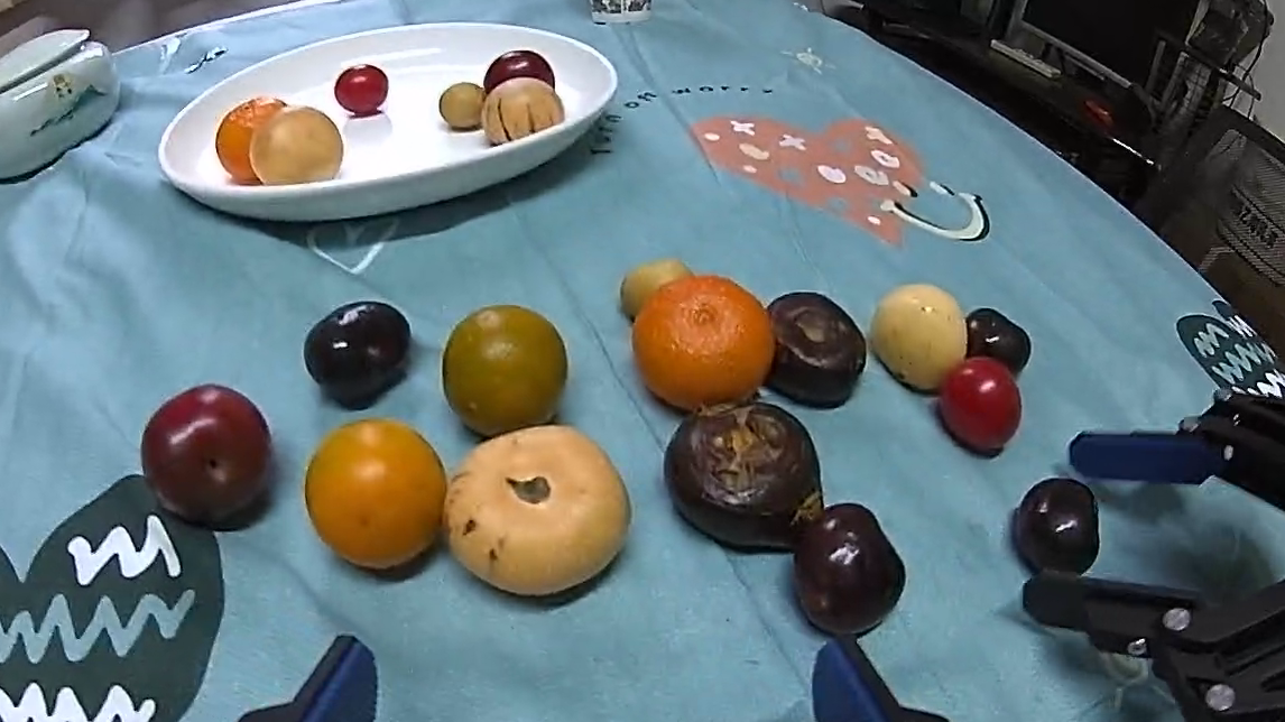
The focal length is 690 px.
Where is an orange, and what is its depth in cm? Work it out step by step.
Position in the image: (701, 338)
Endpoints: (634, 355), (770, 326)
Size in the image = √((770 − 634)² + (355 − 326)²) = 139 px
True size ≈ 4.4 cm
Distance = focal length × true size / size in the image = 690 × 4.4 / 139 = 21.8 cm
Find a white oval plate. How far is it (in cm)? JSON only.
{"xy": [408, 176], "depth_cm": 25.1}
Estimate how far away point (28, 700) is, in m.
0.14
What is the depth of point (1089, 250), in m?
0.32
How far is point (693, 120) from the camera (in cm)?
37.3
